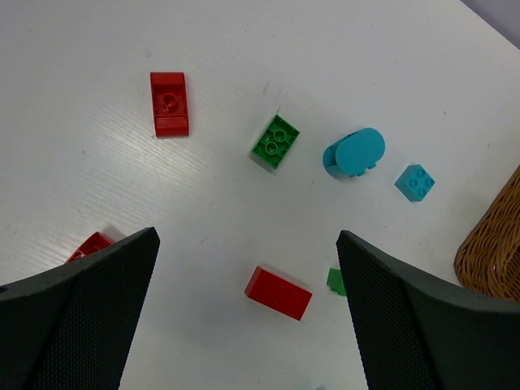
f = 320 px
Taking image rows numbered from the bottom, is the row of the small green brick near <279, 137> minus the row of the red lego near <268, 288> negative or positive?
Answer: positive
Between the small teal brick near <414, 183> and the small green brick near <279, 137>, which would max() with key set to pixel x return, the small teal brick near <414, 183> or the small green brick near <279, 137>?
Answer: the small teal brick
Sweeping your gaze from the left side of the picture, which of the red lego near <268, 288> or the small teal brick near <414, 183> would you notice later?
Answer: the small teal brick
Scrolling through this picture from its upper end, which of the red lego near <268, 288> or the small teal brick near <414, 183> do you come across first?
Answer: the small teal brick
